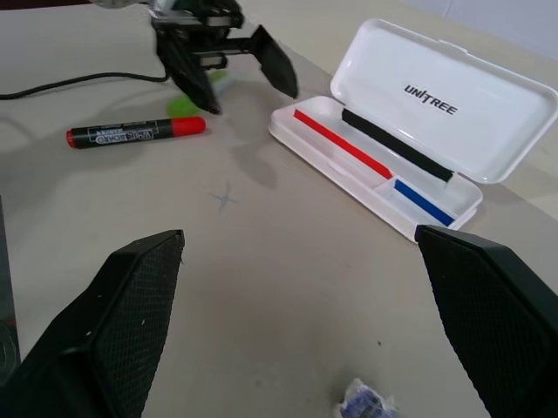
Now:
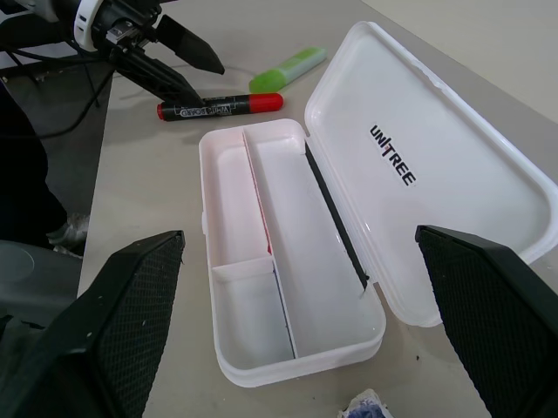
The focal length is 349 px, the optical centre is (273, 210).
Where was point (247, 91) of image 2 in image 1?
[166, 116]
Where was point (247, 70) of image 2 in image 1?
[157, 91]
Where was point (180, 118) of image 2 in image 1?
[95, 145]
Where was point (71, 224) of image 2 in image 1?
out of view
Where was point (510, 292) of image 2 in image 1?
on the gripper
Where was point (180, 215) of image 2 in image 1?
hidden
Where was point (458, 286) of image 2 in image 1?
on the gripper
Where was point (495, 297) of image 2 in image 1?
on the gripper
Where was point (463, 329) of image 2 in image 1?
on the gripper
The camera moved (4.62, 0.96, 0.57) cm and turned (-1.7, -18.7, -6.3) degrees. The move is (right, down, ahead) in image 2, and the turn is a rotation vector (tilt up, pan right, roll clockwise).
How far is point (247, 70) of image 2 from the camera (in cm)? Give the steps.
Same point in image 1: (157, 91)
Lens distortion: small
Without the rotation = (157, 91) rotated by (1.7, 18.7, 6.3) degrees = (288, 80)
Disparity in x = 288 − 247 = 41 px
Pixels from centre = 288 − 273 = 15 px
Depth = (focal length × move right − pixels from centre × move ahead) ÷ disparity = (349 × 4.62 − 15 × 0.57) ÷ 41 = (1612.38 − 8.55) ÷ 41 = 1603.83 ÷ 41 = 39.1 cm
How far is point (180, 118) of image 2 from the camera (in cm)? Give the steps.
Same point in image 1: (95, 145)
Lens distortion: small
Without the rotation = (95, 145) rotated by (1.7, 18.7, 6.3) degrees = (229, 130)
Disparity in x = 229 − 180 = 49 px
Pixels from centre = 229 − 273 = -44 px
Depth = (focal length × move right − pixels from centre × move ahead) ÷ disparity = (349 × 4.62 − (-44) × 0.57) ÷ 49 = (1612.38 − (-25.08)) ÷ 49 = 1637.46 ÷ 49 = 33.4 cm
